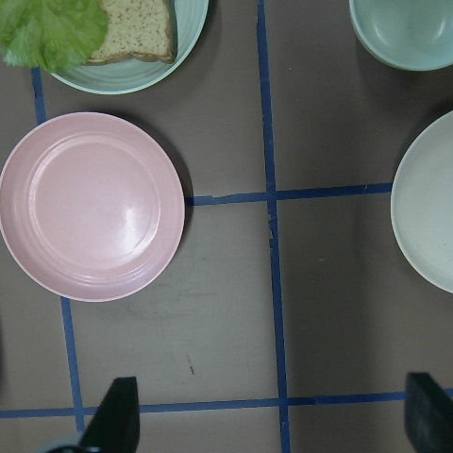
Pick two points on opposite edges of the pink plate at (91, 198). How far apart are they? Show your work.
Real size ≈ 20.2 cm
Edge pixels: (90, 112), (90, 301)
Size in pixels = 301 - 112 = 189 px
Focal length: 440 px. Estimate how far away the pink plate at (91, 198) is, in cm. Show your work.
Depth = focal length * real size / size in pixels = 440 * 20.2 / 189 = 47.0 cm
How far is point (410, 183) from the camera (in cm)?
45.7
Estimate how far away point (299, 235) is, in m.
0.48
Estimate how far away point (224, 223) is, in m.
0.48
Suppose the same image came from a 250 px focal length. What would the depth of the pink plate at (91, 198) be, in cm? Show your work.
Depth = focal length * real size / size in pixels = 250 * 20.2 / 189 = 26.7 cm
